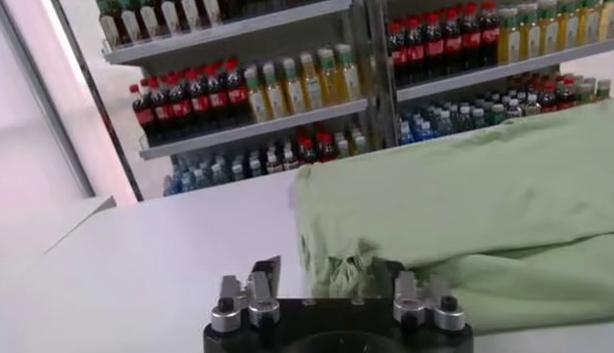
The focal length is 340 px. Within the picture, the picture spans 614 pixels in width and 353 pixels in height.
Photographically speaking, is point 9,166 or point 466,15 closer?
point 466,15

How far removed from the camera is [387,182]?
1.340 feet

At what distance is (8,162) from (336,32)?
177.6cm

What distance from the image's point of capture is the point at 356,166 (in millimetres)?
469

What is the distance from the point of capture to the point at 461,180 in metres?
0.380

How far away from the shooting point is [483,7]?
1.262m

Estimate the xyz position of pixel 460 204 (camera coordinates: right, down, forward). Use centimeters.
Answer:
(15.1, 2.8, 33.2)

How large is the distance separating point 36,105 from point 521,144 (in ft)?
7.363

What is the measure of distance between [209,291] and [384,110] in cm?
105.5

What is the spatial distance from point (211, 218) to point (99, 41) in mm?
1146

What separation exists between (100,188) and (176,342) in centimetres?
220.0

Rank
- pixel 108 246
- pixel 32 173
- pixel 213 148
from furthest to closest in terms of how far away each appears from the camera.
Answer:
pixel 32 173 > pixel 213 148 > pixel 108 246

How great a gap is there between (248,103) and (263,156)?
275 mm

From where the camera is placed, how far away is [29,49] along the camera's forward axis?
1779 millimetres

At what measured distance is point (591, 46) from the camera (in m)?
1.270

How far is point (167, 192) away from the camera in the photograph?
4.444 feet

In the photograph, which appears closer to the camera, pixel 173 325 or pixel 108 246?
pixel 173 325

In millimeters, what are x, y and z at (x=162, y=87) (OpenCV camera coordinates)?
(-536, -327, 1254)

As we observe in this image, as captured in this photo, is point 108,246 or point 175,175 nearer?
point 108,246

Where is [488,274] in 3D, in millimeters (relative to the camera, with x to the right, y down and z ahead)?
(124, 67, 229)

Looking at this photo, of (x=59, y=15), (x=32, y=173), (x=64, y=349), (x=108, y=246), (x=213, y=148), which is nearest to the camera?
(x=64, y=349)

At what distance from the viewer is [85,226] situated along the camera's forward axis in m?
0.475

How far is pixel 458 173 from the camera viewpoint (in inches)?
15.50
